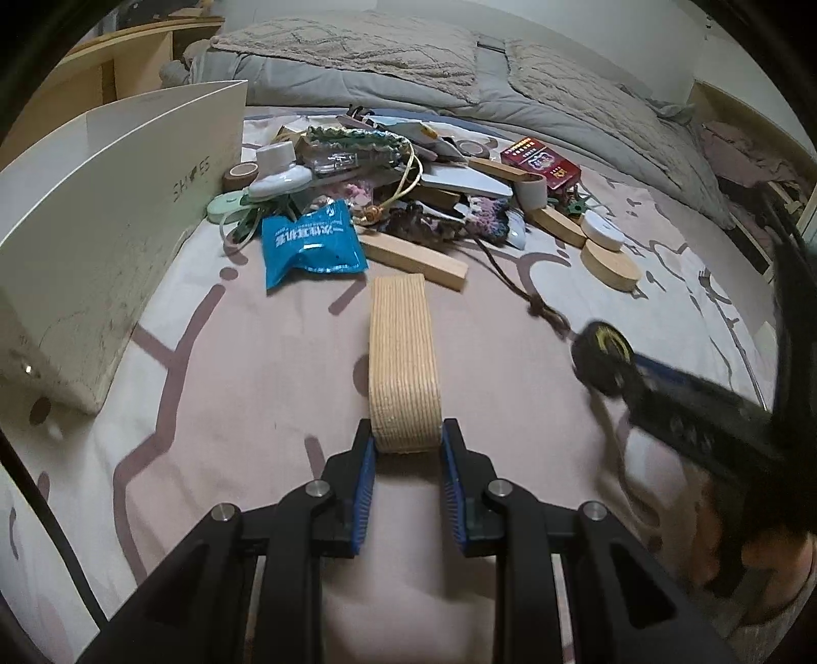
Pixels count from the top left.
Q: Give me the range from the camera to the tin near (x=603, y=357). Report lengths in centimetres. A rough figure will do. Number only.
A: 15
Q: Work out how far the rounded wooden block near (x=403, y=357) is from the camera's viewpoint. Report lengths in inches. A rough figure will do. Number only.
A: 4
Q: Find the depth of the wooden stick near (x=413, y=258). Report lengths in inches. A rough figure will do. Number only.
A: 8
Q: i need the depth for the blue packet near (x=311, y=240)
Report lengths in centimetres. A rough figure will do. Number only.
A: 18
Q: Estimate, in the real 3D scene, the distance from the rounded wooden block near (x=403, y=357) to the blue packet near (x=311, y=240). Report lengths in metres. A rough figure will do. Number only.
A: 0.12
